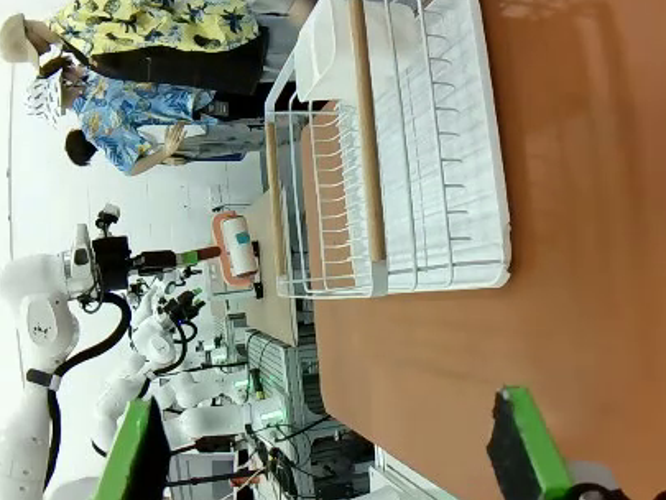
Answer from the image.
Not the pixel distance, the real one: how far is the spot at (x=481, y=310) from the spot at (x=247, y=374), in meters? 2.552 meters.
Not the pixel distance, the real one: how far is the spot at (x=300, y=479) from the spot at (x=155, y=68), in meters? 1.551 meters.
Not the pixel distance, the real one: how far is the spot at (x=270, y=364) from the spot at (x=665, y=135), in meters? 2.368 meters.
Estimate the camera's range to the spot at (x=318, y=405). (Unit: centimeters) 231.6 centimeters.
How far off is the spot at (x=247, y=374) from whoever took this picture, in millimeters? 3047 millimeters.
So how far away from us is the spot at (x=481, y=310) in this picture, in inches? 25.1 inches.
